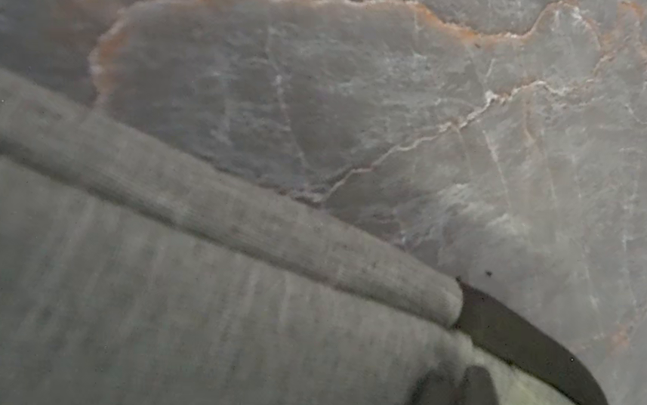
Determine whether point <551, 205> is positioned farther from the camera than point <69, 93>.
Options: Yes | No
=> Yes
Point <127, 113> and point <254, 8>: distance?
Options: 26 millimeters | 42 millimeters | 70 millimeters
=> 26 millimeters
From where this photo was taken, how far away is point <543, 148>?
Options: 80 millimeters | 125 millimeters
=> 125 millimeters
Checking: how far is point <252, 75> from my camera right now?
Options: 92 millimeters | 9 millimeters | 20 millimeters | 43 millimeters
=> 92 millimeters
